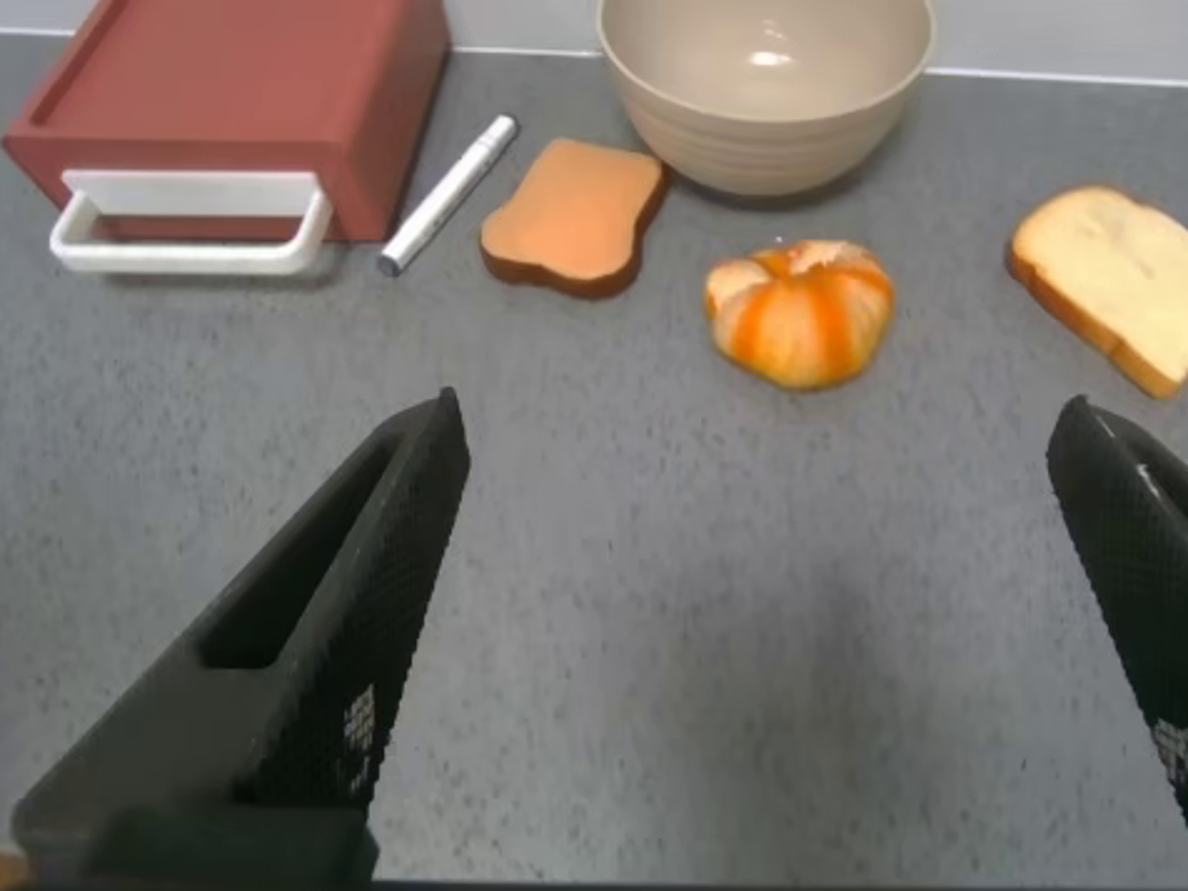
**Were the white handle exchanged with an item placed at the very middle of the picture, in which direction, right or left, would the item be carried?**
left

**Which side of the red box at pixel (198, 86) would you tap to send it away from the middle of the picture, right or left?**
right

